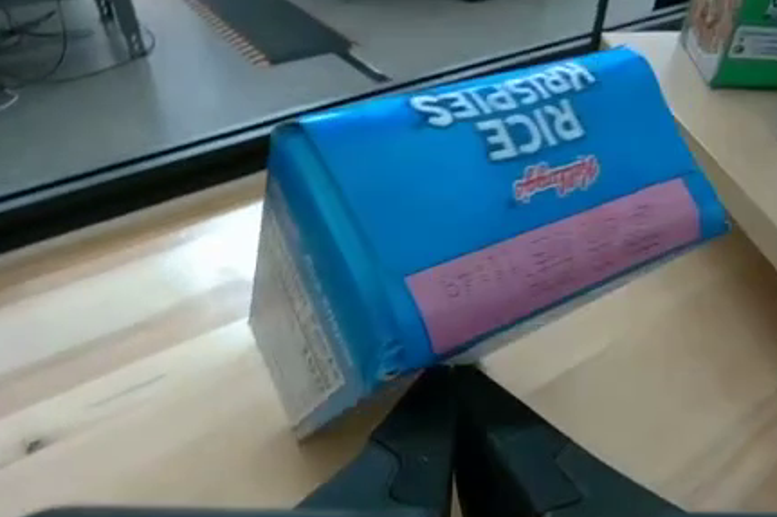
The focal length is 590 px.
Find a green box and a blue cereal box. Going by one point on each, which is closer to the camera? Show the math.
Green box: at (763, 6), depth ≈ 23.5 cm
Blue cereal box: at (475, 197), depth ≈ 8.4 cm
Comparison: 8.4 < 23.5
Answer: blue cereal box
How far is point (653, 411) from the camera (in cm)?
19.8
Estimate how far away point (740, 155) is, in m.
0.21
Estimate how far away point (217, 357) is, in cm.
21.2
